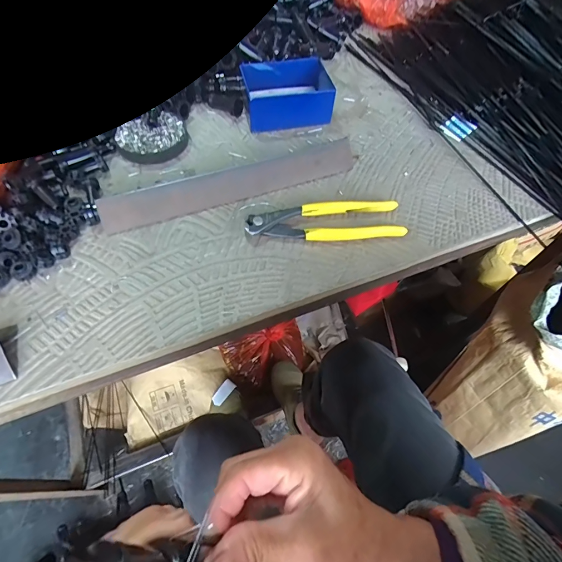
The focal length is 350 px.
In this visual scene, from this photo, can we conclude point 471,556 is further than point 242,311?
No

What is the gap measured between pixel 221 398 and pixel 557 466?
40.50 inches

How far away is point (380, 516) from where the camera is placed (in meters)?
0.208

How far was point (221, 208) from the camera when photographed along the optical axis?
0.385 m

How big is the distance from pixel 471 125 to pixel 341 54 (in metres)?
0.247

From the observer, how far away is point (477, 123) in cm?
47.9

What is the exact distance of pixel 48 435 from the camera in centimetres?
100.3

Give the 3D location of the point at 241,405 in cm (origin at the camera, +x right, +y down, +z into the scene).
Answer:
(-9.6, 30.6, 86.2)

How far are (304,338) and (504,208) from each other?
79.9 cm

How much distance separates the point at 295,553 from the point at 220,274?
22.6 centimetres

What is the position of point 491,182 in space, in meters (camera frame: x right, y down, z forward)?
(0.255, -0.119, 0.425)

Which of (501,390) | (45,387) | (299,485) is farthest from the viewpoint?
(501,390)

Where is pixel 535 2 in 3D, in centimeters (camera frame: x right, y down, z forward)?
(39.4, -43.1, 54.3)

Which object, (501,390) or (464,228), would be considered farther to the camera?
(501,390)

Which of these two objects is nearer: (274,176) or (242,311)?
(242,311)

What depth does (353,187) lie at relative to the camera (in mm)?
412

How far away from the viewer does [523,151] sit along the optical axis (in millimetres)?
440

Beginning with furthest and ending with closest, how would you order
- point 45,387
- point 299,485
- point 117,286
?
point 117,286, point 45,387, point 299,485

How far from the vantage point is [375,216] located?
385 mm

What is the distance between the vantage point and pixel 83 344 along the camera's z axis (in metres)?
0.298

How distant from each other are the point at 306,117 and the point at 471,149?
21.7 cm

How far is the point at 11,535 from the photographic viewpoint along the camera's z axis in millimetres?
893

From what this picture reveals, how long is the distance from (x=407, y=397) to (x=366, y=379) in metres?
0.056
